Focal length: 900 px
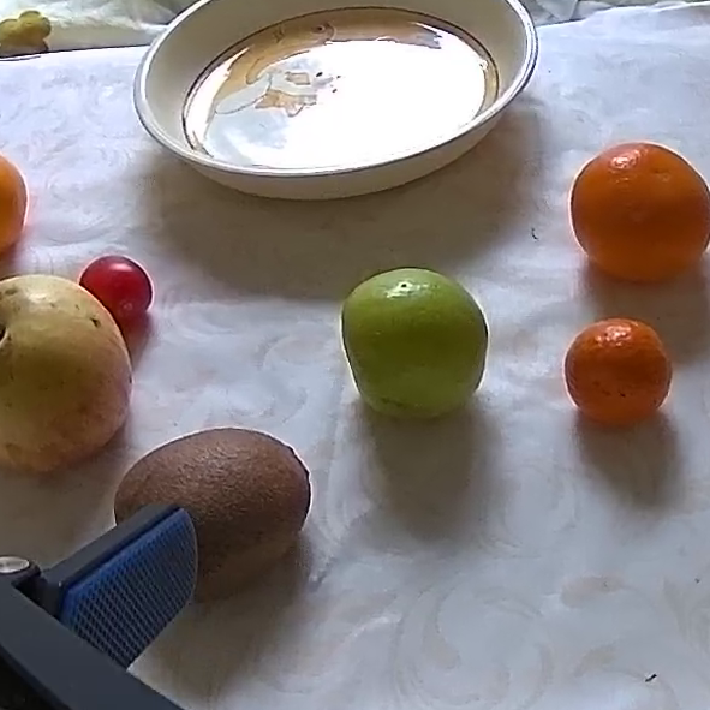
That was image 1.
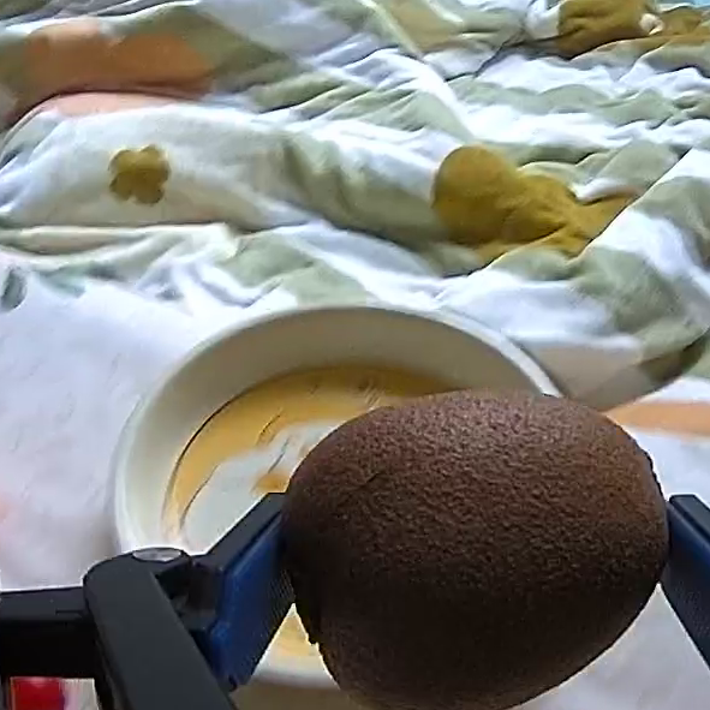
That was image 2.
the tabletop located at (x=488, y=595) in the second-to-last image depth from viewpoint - 27 centimeters
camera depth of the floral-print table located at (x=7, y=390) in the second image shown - 43 centimeters
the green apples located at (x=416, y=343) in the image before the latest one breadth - 5 centimeters
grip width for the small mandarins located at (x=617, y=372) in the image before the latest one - 4 centimeters
